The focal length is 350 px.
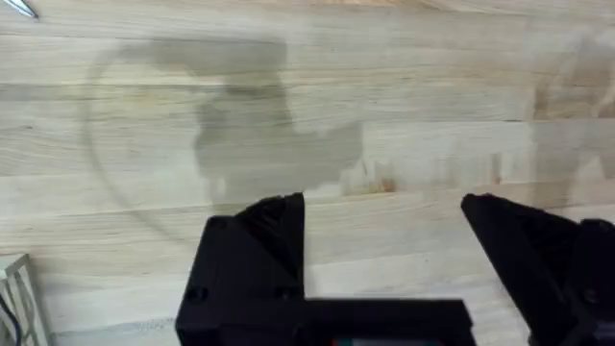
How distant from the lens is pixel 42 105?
0.359 metres

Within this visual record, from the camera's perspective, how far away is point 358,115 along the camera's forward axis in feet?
1.438

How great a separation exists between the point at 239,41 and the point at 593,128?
53.1 cm

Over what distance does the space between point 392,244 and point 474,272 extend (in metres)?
0.150

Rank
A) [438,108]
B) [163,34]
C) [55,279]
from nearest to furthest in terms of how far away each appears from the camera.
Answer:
[163,34]
[55,279]
[438,108]

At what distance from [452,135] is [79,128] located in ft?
1.479

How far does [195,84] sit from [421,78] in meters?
0.278

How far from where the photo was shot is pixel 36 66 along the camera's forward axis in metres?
0.351

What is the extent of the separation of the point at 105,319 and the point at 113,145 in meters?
0.210

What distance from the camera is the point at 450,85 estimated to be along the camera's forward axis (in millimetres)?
459

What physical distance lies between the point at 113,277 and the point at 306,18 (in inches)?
14.74

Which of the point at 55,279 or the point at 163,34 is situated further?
the point at 55,279

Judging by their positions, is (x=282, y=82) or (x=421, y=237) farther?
(x=421, y=237)

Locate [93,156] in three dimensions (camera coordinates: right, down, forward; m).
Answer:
(-0.229, -0.022, 0.379)

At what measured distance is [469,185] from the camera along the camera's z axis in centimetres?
49.6

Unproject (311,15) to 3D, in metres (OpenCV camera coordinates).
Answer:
(0.008, -0.184, 0.402)

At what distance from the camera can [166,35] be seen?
14.64 inches

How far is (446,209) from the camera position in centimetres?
49.5

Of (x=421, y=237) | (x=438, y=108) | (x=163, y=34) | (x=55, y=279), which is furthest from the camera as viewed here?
(x=421, y=237)

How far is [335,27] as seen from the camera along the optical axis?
0.411m

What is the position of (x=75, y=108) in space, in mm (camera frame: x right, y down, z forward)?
(-240, -72, 366)

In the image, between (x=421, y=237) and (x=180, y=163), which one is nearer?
(x=180, y=163)

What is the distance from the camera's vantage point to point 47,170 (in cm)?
37.1
